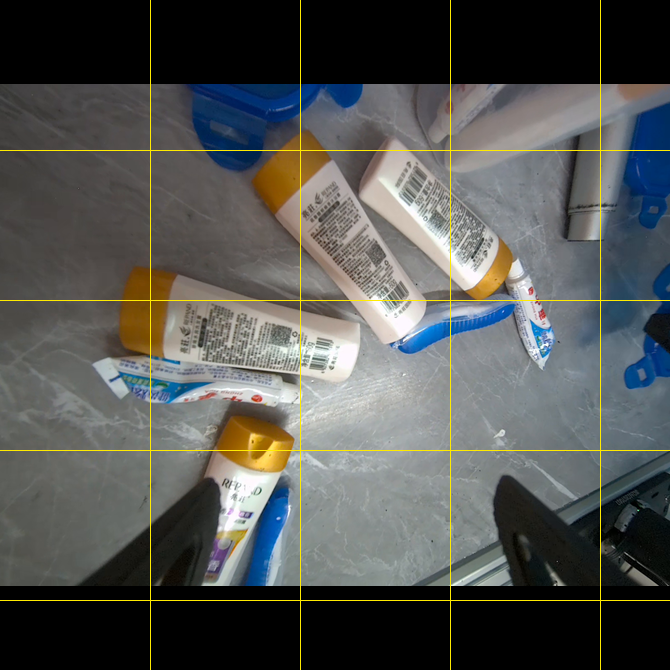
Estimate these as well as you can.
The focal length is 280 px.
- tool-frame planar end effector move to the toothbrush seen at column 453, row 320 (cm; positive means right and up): [6.8, 0.3]
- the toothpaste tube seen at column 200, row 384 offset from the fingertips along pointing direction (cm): 6.1
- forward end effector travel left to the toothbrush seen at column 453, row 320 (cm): 12.3
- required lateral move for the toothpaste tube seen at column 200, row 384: left
